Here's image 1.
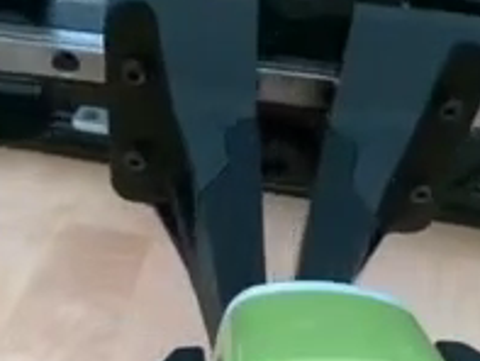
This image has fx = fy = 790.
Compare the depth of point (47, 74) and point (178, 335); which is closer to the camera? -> point (47, 74)
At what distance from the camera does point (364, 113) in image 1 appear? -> roughly 6.1 inches
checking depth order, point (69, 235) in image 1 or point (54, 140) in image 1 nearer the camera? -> point (69, 235) in image 1
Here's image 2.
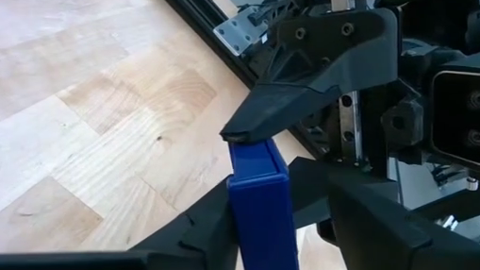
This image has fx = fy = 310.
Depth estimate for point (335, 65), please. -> roughly 4.7 inches
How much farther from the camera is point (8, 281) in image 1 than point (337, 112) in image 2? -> 8.3 inches
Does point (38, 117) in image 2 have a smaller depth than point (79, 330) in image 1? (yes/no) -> yes
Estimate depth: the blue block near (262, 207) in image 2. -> roughly 3.3 inches
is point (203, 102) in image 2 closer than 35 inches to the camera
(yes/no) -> yes
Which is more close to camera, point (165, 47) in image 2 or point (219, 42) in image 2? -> point (165, 47) in image 2
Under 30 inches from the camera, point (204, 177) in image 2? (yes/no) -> yes
